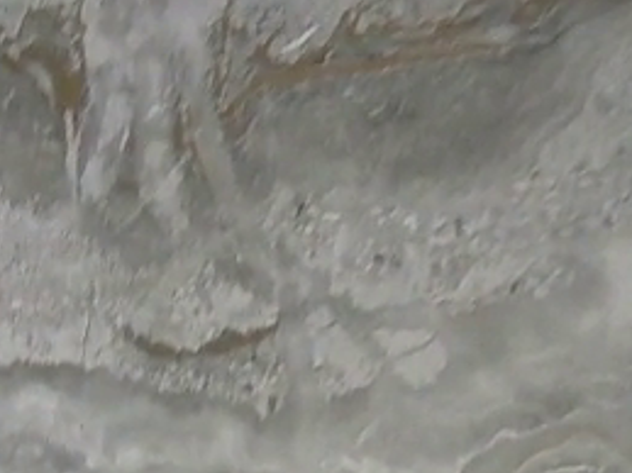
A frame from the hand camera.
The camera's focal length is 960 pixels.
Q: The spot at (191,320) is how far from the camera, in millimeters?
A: 222
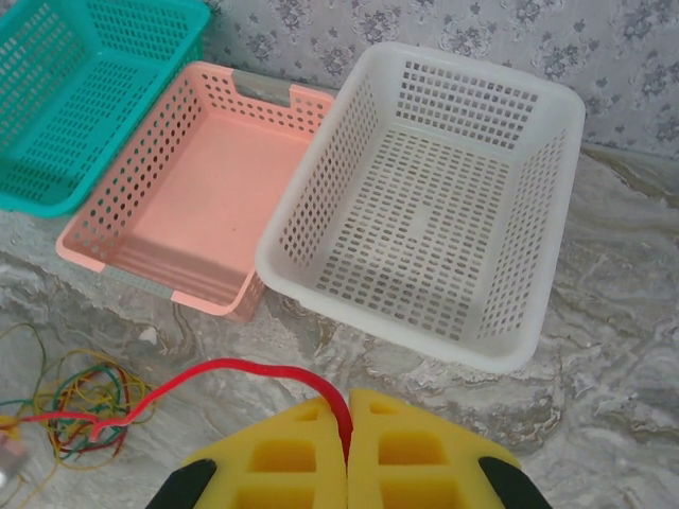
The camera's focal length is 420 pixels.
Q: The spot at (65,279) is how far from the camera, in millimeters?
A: 495
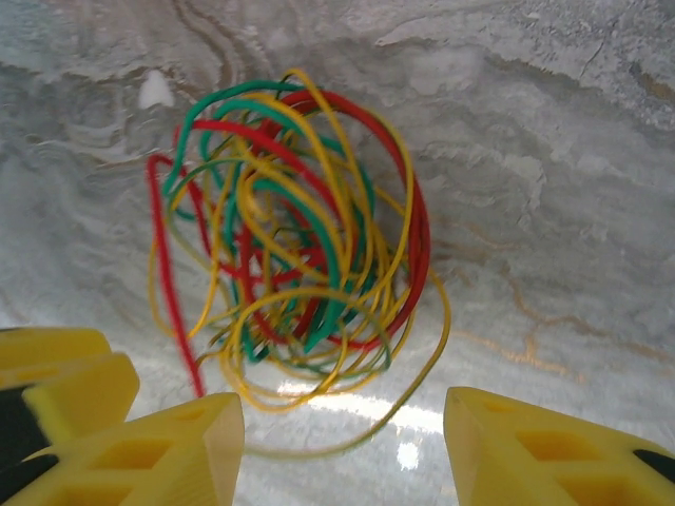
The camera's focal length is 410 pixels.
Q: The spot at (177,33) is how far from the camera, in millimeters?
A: 184
